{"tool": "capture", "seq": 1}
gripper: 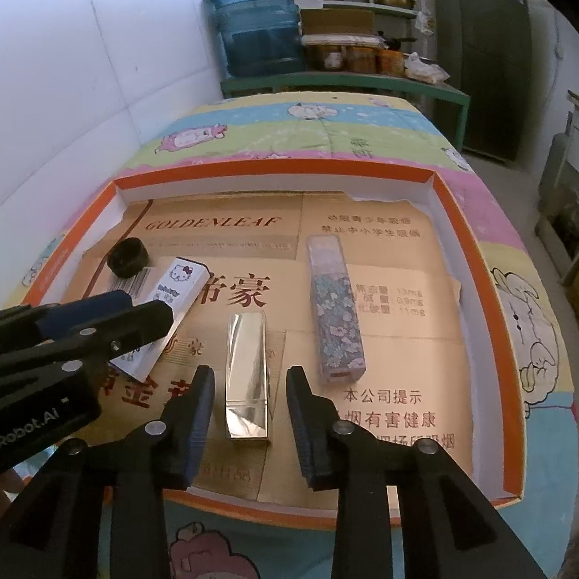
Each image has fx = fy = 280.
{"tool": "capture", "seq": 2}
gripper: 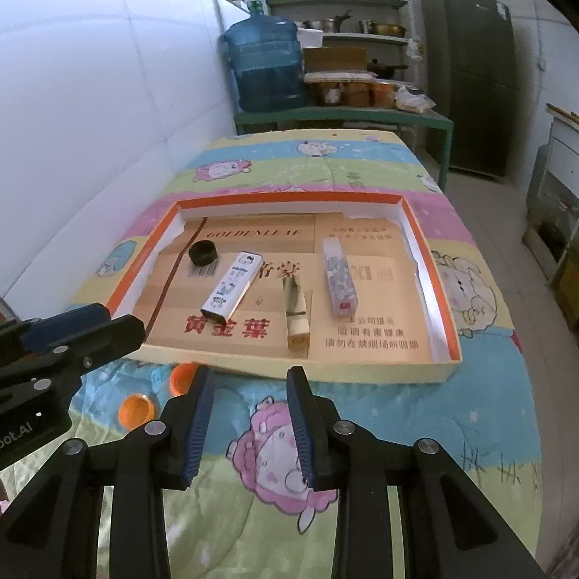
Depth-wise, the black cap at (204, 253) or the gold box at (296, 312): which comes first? the gold box
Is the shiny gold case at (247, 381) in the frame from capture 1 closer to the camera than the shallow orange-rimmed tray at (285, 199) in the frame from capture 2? yes
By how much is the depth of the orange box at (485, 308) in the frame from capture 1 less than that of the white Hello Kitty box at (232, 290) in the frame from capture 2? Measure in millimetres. 140 mm
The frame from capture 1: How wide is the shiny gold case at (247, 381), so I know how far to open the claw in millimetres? 18 mm
